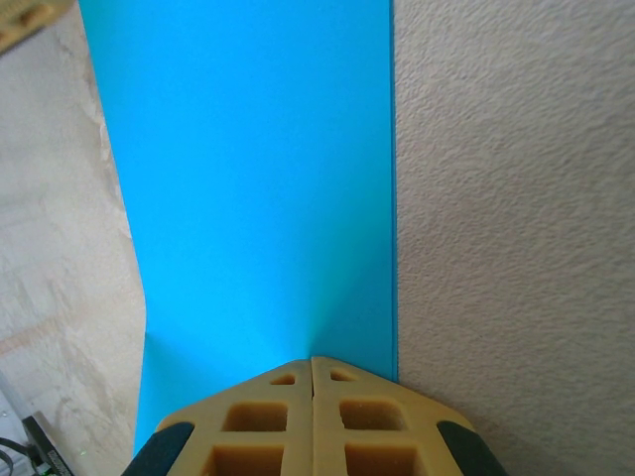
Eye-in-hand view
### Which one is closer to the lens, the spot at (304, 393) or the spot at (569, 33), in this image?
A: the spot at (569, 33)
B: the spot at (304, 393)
A: the spot at (569, 33)

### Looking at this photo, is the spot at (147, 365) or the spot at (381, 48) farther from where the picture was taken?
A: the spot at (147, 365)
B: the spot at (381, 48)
A: the spot at (147, 365)

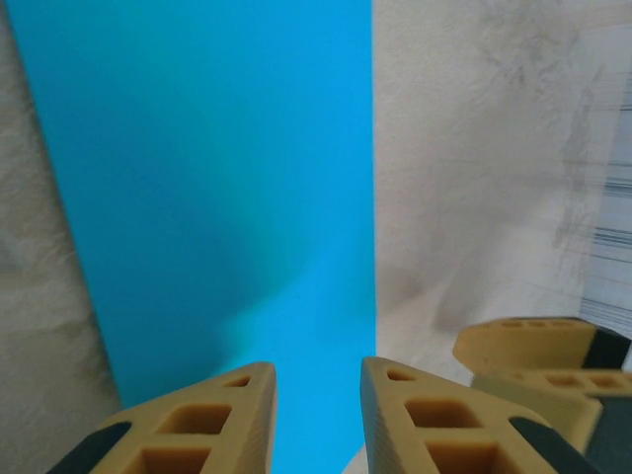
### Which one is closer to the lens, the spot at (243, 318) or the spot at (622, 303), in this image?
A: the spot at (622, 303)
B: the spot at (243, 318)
B: the spot at (243, 318)

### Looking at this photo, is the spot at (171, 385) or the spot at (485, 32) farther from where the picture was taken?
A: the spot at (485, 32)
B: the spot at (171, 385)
A: the spot at (485, 32)

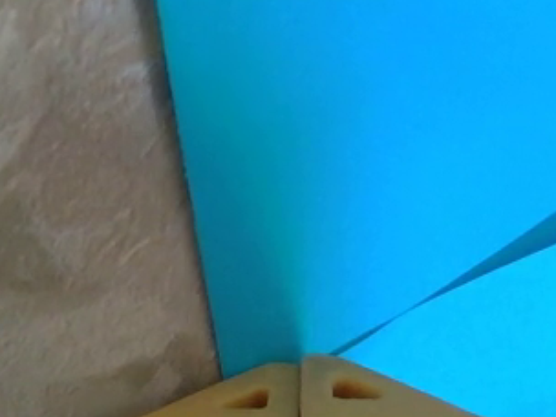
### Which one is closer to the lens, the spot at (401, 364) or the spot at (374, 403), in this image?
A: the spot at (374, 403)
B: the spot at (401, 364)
A: the spot at (374, 403)

